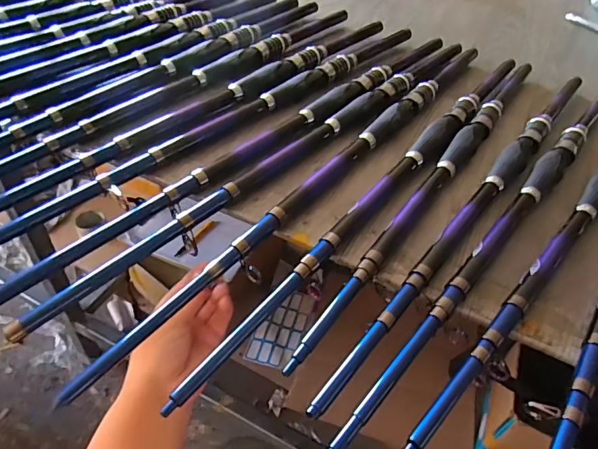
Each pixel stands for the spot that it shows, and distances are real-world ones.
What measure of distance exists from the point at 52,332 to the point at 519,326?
3.927ft

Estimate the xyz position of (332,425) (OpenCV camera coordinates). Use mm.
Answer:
(70, 425, 969)

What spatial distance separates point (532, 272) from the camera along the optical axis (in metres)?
0.408

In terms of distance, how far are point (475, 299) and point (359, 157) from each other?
0.712ft

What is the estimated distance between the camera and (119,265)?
15.92 inches

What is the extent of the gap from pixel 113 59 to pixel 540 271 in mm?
596

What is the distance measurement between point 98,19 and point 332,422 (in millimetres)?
866

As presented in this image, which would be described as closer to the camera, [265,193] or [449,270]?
[449,270]

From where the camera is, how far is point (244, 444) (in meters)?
1.052

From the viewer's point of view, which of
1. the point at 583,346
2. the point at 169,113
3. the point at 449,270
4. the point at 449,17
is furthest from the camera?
the point at 449,17

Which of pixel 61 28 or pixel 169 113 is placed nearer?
pixel 169 113

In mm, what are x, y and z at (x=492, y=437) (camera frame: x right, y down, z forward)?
(370, 405, 867)

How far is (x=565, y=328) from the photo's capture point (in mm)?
386

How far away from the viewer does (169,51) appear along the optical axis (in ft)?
2.166

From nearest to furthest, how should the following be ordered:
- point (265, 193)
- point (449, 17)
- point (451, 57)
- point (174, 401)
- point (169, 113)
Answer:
point (174, 401) → point (265, 193) → point (169, 113) → point (451, 57) → point (449, 17)

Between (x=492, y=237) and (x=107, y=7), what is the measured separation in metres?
0.685

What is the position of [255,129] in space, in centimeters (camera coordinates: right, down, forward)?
(-5.3, -11.5, 55.6)

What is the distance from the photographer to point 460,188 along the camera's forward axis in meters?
0.511

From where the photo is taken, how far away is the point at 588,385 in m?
0.333

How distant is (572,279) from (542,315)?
58mm

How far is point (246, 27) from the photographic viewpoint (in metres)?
0.720

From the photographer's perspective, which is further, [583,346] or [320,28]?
[320,28]

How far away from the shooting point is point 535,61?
77.1 centimetres
